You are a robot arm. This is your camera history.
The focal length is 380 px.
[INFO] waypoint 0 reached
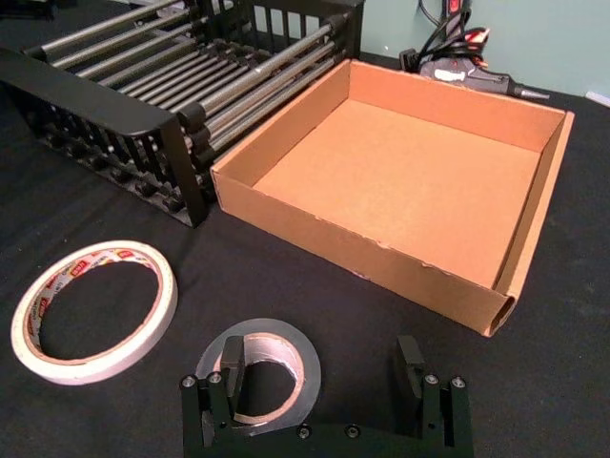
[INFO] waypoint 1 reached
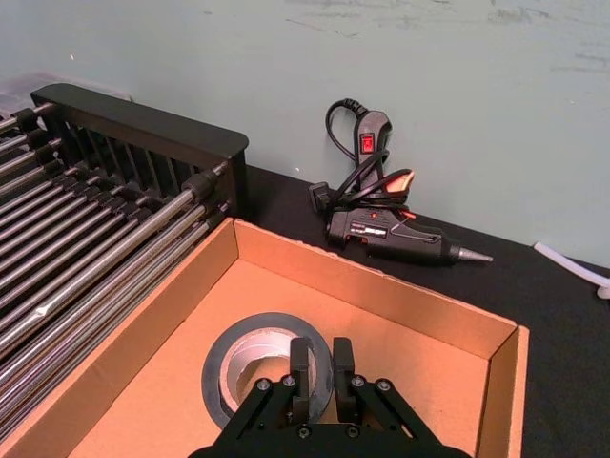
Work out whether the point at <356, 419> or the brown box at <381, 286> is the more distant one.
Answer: The brown box at <381, 286>.
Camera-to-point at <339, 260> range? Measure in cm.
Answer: 24.7 centimetres.
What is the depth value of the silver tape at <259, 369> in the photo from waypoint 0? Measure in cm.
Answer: 20.4 centimetres.
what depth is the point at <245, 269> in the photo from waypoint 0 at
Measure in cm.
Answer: 24.9 centimetres.
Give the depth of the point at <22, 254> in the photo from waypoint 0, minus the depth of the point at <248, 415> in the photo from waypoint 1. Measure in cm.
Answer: 12.4 centimetres.
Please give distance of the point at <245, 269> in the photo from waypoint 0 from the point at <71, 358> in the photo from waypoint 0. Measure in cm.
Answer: 11.1 centimetres.
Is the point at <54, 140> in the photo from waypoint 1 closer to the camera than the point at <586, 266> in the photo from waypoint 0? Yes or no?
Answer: No.
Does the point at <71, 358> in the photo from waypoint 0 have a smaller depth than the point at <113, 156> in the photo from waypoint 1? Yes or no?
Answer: Yes.
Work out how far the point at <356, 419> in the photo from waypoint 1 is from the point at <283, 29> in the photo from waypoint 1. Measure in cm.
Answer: 27.5 centimetres.
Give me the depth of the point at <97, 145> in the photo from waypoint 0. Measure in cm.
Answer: 31.4 centimetres.
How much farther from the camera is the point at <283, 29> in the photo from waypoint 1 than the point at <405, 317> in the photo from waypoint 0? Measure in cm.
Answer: 7.0 centimetres.
